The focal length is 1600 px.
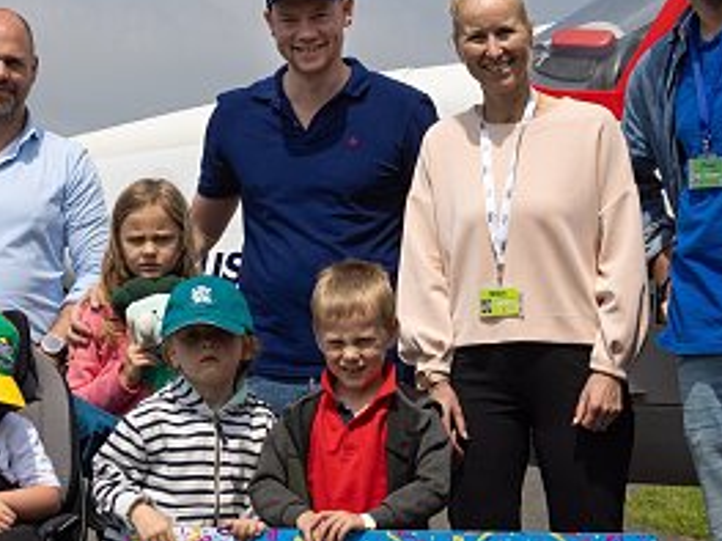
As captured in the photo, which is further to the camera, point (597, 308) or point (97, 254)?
point (97, 254)

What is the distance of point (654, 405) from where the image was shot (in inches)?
176

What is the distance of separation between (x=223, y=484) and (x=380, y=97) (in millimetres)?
1109

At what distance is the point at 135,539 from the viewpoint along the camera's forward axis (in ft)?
12.4

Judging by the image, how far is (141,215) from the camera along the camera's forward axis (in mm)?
4397

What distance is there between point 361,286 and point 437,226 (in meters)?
0.28

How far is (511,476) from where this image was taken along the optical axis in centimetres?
386

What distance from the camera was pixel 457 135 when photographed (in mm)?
3981

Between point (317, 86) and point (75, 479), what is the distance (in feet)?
3.94

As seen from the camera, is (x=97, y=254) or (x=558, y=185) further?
(x=97, y=254)

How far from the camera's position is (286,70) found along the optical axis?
4.33 m

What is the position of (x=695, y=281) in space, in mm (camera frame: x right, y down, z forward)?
(803, 28, 3867)

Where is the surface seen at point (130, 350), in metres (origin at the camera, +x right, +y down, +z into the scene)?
(-0.62, 0.22, 4.32)

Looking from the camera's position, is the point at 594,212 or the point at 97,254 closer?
the point at 594,212

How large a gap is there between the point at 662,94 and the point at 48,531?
185 centimetres

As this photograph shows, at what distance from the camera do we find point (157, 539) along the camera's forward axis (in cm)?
369

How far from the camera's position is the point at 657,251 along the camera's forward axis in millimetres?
4093

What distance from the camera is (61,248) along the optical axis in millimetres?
4525

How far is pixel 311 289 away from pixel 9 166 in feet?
3.06

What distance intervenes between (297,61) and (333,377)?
34.4 inches

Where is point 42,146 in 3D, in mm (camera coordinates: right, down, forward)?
(-888, -342, 4490)
